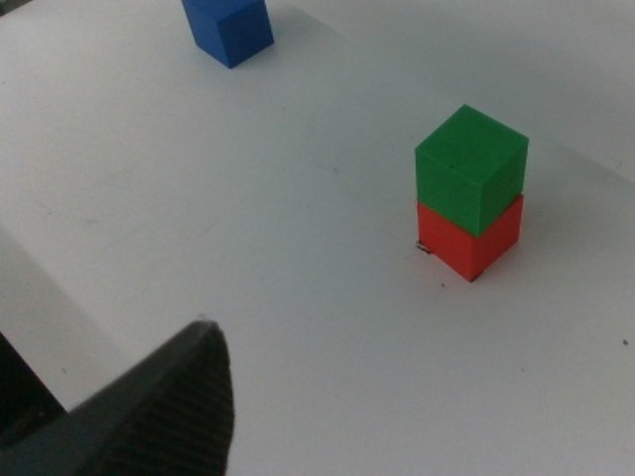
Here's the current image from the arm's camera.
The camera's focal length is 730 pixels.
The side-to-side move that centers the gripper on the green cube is 0.024m right.
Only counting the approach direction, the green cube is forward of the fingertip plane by 0.306m.
